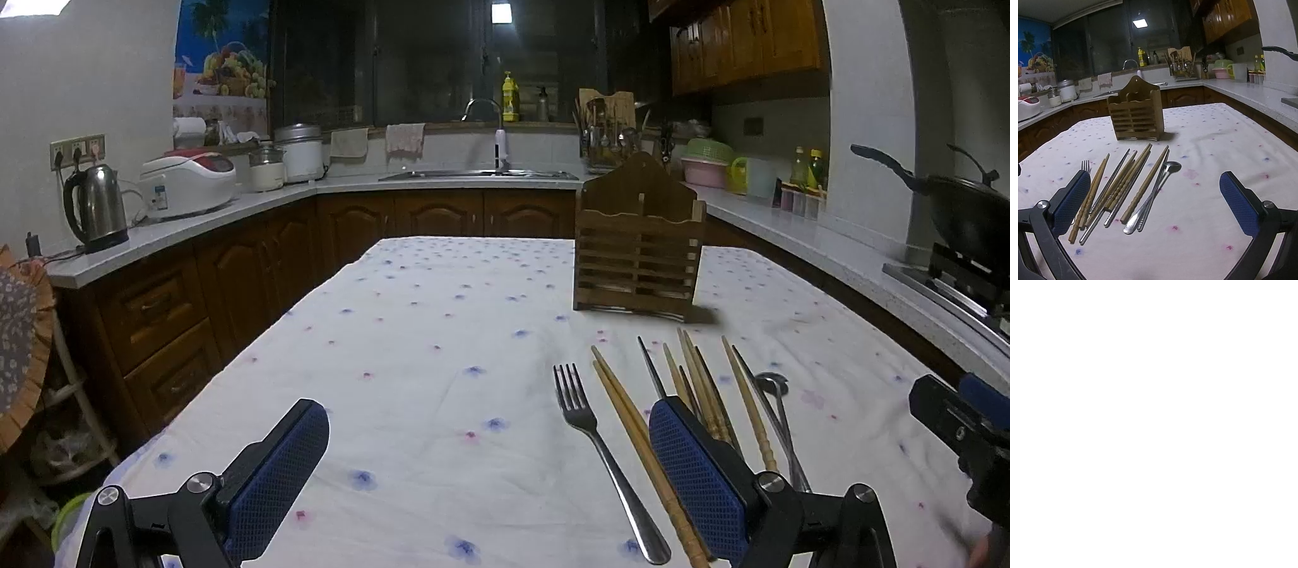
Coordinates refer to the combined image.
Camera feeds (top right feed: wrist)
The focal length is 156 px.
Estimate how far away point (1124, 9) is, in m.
1.802
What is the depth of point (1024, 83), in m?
1.439
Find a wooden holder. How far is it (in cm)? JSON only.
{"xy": [1136, 116], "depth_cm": 42.8}
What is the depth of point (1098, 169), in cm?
31.7
